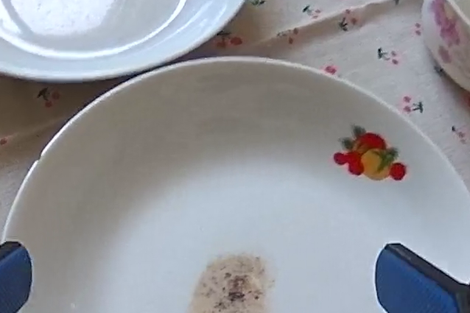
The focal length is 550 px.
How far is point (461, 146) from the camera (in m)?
0.269
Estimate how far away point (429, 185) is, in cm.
21.6
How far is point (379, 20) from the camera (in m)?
0.309
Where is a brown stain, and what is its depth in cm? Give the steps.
Pixel: (233, 297)
Edge pixels: (192, 295), (268, 307)
Apparent size = √((268 − 192)² + (307 − 295)²) = 77 px
Physical size ≈ 3.1 cm
Depth = focal length × physical size ÷ apparent size = 550 × 3.1 ÷ 77 = 22.1 cm
